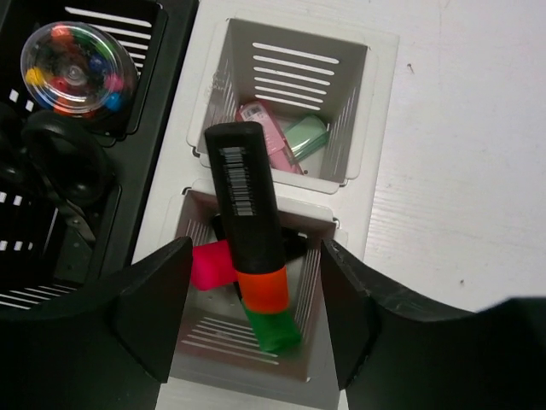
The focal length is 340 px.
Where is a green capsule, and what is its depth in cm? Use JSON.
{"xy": [304, 137], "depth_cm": 25.9}
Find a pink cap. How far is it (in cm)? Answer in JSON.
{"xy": [211, 263], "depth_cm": 16.8}
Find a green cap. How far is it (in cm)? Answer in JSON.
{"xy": [275, 329], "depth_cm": 17.0}
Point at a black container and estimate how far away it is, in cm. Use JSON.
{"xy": [158, 77], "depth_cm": 17.0}
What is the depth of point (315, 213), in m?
0.159
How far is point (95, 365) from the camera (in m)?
0.069
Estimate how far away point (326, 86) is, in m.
0.218
